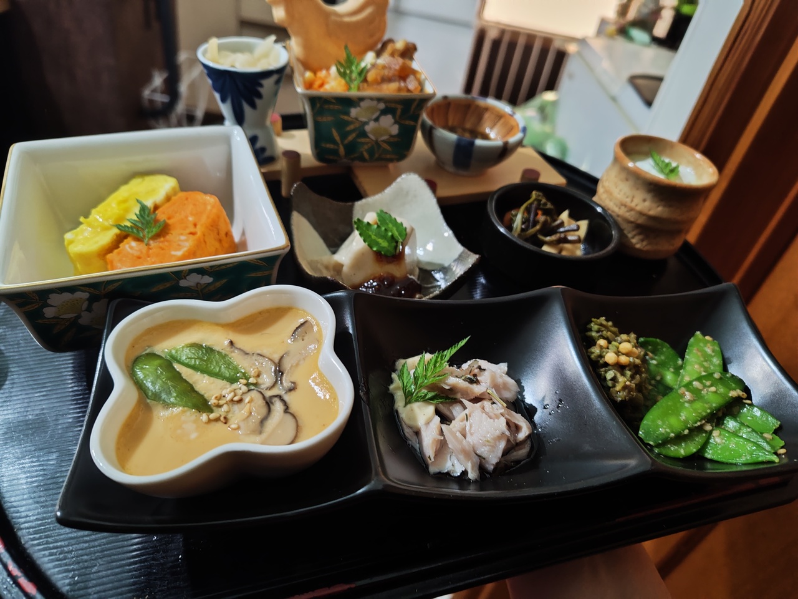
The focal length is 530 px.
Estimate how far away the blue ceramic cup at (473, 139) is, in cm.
37.6
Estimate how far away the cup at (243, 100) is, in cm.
34.0
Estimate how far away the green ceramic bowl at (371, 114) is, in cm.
37.3
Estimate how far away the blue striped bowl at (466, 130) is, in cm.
37.6
